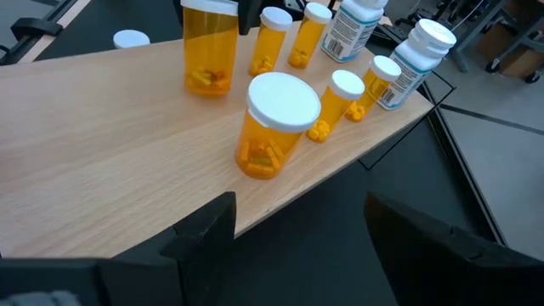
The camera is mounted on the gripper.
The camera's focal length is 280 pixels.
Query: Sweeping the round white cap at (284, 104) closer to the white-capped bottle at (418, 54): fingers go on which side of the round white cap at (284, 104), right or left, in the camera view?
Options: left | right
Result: left
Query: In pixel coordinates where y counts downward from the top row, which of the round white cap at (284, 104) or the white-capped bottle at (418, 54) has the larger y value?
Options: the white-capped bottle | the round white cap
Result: the round white cap
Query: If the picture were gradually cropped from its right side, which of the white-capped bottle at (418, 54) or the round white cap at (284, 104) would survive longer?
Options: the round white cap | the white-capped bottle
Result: the round white cap
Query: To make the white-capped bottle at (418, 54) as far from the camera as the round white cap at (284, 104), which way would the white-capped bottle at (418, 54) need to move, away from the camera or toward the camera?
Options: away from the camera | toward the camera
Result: toward the camera
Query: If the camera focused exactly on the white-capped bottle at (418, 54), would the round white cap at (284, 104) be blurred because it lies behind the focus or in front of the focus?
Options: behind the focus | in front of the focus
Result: in front of the focus
